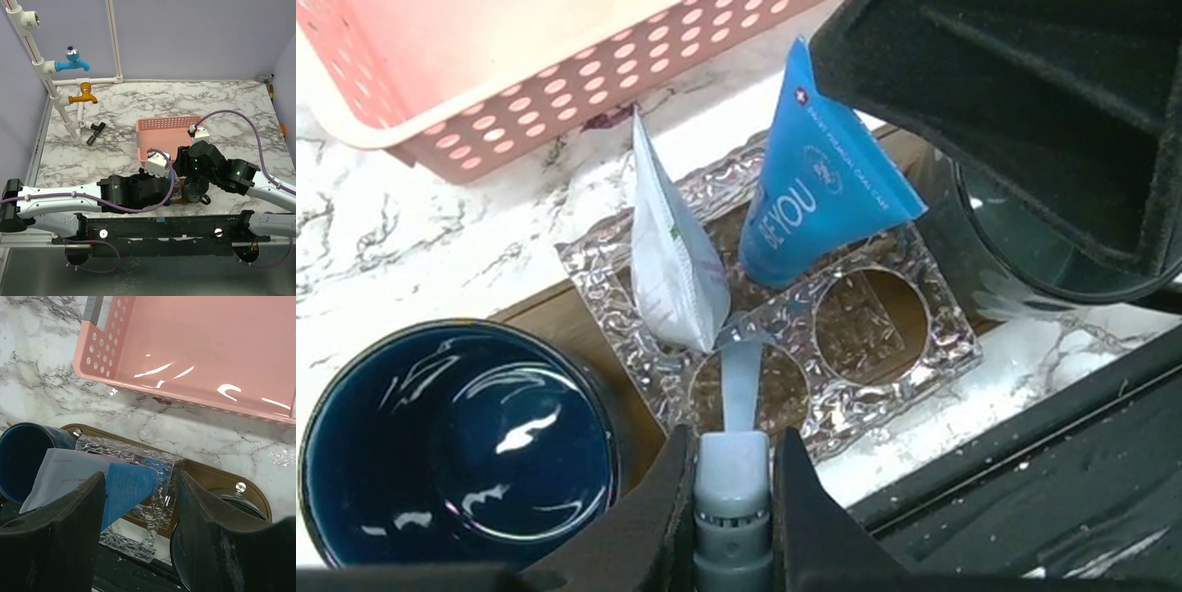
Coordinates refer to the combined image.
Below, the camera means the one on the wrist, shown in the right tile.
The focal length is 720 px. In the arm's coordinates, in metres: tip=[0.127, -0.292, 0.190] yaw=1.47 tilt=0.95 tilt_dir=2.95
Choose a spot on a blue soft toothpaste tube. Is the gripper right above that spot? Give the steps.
Blue soft toothpaste tube: at (825, 179)
Spot straight below the gripper: (742, 444)
Gap right in the picture ≈ 0.021 m
Gap up in the picture ≈ 0.062 m
Picture right, in the arm's axes = (cos(yaw), sin(yaw)) = (cos(1.47), sin(1.47)) = (0.101, 0.995)
Picture up, in the arm's axes = (-sin(yaw), cos(yaw)) = (-0.995, 0.101)
Move = gap right × picture right + gap up × picture up = 0.021 × (0.101, 0.995) + 0.062 × (-0.995, 0.101) = (-0.060, 0.027) m
Goal = tip + move = (0.127, -0.292) + (-0.060, 0.027) = (0.067, -0.265) m
Distance to move = √((-0.060)² + 0.027²) = 0.066 m
Lined up (within 0.02 m)? 0.066 ≥ 0.02, so no
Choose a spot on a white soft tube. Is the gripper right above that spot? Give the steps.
White soft tube: at (674, 263)
Spot straight below the gripper: (742, 444)
Gap right in the picture ≈ -0.014 m
Gap up in the picture ≈ 0.037 m
Picture right, in the arm's axes = (cos(yaw), sin(yaw)) = (cos(1.47), sin(1.47)) = (0.101, 0.995)
Picture up, in the arm's axes = (-sin(yaw), cos(yaw)) = (-0.995, 0.101)
Move = gap right × picture right + gap up × picture up = -0.014 × (0.101, 0.995) + 0.037 × (-0.995, 0.101) = (-0.038, -0.010) m
Goal = tip + move = (0.127, -0.292) + (-0.038, -0.010) = (0.089, -0.302) m
Distance to move = √((-0.038)² + (-0.010)²) = 0.039 m
Lined up (within 0.02 m)? 0.039 ≥ 0.02, so no
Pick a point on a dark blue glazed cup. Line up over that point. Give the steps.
Dark blue glazed cup: at (456, 452)
Spot straight below the gripper: (742, 444)
Gap right in the picture ≈ -0.098 m
Gap up in the picture ≈ -0.010 m
Picture right, in the arm's axes = (cos(yaw), sin(yaw)) = (cos(1.47), sin(1.47)) = (0.101, 0.995)
Picture up, in the arm's axes = (-sin(yaw), cos(yaw)) = (-0.995, 0.101)
Move = gap right × picture right + gap up × picture up = -0.098 × (0.101, 0.995) + (-0.010) × (-0.995, 0.101) = (0.000, -0.099) m
Goal = tip + move = (0.127, -0.292) + (0.000, -0.099) = (0.127, -0.391) m
Distance to move = √(0.000² + (-0.099)²) = 0.099 m
Already lined up (within 0.02 m)? 0.099 ≥ 0.02, so no
